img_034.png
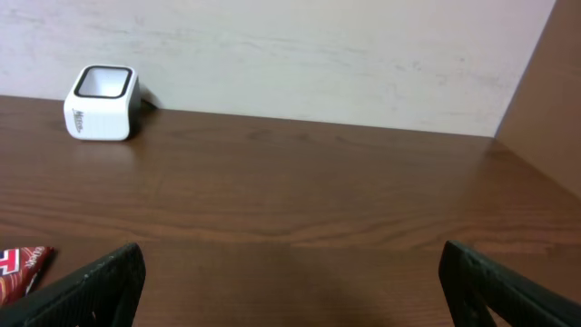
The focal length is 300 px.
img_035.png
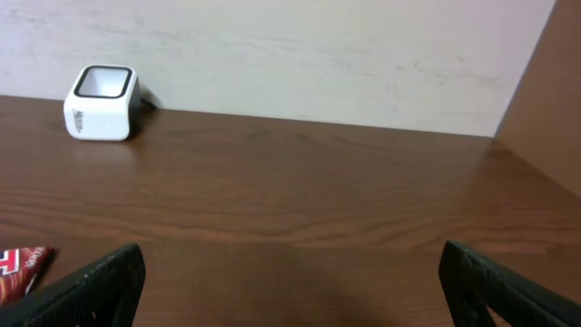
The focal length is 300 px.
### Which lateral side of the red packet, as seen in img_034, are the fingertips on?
right

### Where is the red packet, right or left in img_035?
left

